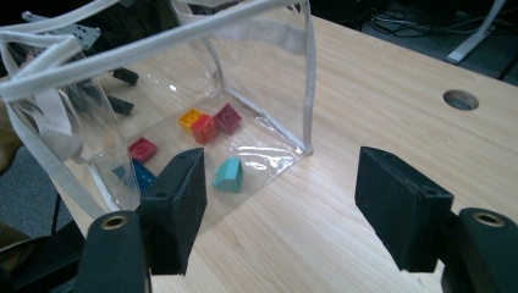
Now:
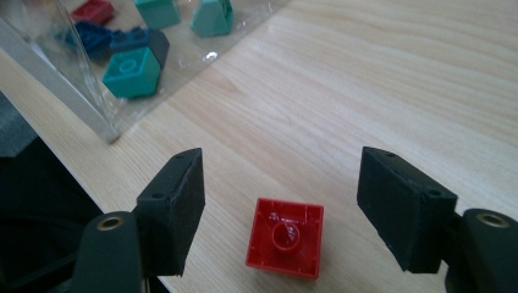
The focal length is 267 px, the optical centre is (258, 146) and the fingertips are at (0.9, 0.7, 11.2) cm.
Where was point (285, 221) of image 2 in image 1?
out of view
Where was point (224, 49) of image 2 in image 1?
[234, 206]
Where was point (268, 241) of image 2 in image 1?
out of view
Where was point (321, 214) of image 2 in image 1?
out of view
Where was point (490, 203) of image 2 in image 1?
out of view
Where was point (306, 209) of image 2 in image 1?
out of view
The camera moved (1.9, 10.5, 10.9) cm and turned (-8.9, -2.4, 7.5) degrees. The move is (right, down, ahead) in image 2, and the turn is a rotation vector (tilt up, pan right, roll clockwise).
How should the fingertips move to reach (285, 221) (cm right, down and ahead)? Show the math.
Match in image 1: out of view, so can't triangulate
Depth by eye ≈ 13.4 cm
Right of the camera = (x − centre x) × depth ÷ focal length = (285 − 258) × 13.4 ÷ 267 = 1.4 cm
Down from the camera = (y − centre y) × depth ÷ focal length = (221 − 146) × 13.4 ÷ 267 = 3.8 cm
From the fingertips = (right, down, depth) − fingertips = (1.4, 3.8, 13.4) − (0.9, 0.7, 11.2) = (0.5, 3.1, 2.2) cm
Between the fingers? no
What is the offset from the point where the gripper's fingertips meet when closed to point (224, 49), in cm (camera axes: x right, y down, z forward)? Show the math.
Match in image 1: (234, 206)
Lens distortion: small
With the camera's turn undone = (234, 206) rotated by (8.9, 2.4, -7.5) degrees = (251, 165)
Disparity in y = 165 − 49 = 116 px
Pixels from centre = 165 − 146 = 19 px
Depth = (focal length × move down − pixels from centre × move ahead) ÷ disparity = (267 × 10.5 − 19 × 10.9) ÷ 116 = (2803.5 − 207.1) ÷ 116 = 2596.4 ÷ 116 = 22.4 cm
Right of the camera = (x − centre x) × depth ÷ focal length = (224 − 258) × 22.4 ÷ 267 = -2.9 cm
Down from the camera = (y − centre y) × depth ÷ focal length = (49 − 146) × 22.4 ÷ 267 = -8.1 cm
From the fingertips = (right, down, depth) − fingertips = (-2.9, -8.1, 22.4) − (0.9, 0.7, 11.2) = (-3.8, -8.8, 11.2) cm
Between the fingers? no
